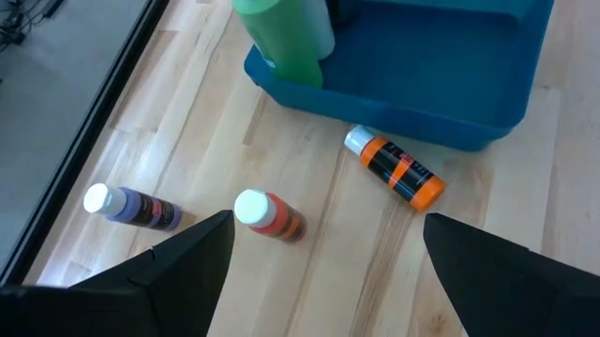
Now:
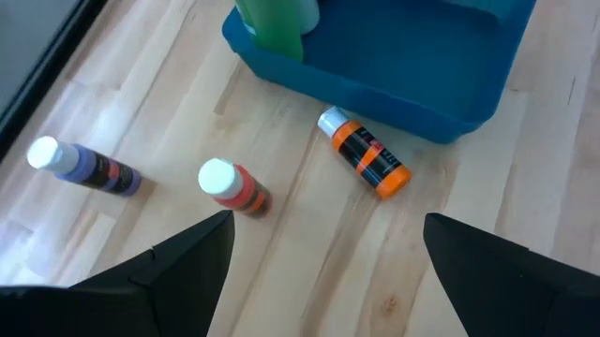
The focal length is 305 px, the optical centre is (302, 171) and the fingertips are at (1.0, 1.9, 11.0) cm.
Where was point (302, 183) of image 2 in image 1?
[334, 204]
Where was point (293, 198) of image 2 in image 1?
[327, 220]
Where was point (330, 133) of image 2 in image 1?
[358, 151]
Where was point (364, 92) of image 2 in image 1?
[386, 109]
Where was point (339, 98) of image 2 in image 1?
[362, 118]
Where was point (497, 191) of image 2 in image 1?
[540, 194]
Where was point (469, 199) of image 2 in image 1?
[510, 205]
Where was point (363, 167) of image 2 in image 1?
[395, 181]
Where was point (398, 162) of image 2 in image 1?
[430, 173]
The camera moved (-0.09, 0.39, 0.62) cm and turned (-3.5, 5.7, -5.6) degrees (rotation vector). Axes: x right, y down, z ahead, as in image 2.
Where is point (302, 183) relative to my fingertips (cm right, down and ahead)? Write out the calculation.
In image 1: (334, 204)
Lens distortion: small
With the camera's turn undone = (334, 204) rotated by (3.5, -5.7, 5.6) degrees = (301, 187)
Shift in y = 187 - 183 = 4 px, too small to triangulate
Depth ~ 30.5 cm
Right of the camera = (x - centre x) * depth / focal length = (302 - 302) * 30.5 / 305 = 0.0 cm
Down from the camera = (y - centre y) * depth / focal length = (183 - 171) * 30.5 / 305 = 1.2 cm
Offset = (right, down, depth) - fingertips = (0.0, 1.2, 30.5) - (1.0, 1.9, 11.0) = (-1.0, -0.7, 19.5) cm
Between the fingers? no
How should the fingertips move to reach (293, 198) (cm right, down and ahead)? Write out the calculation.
In image 1: (327, 220)
Lens distortion: small
With the camera's turn undone = (327, 220) rotated by (3.5, -5.7, 5.6) degrees = (293, 202)
Shift in y = 202 - 198 = 4 px, too small to triangulate
Depth ~ 30.2 cm
Right of the camera = (x - centre x) * depth / focal length = (293 - 302) * 30.2 / 305 = -0.9 cm
Down from the camera = (y - centre y) * depth / focal length = (198 - 171) * 30.2 / 305 = 2.7 cm
Offset = (right, down, depth) - fingertips = (-0.9, 2.7, 30.2) - (1.0, 1.9, 11.0) = (-1.9, 0.8, 19.2) cm
Between the fingers? no
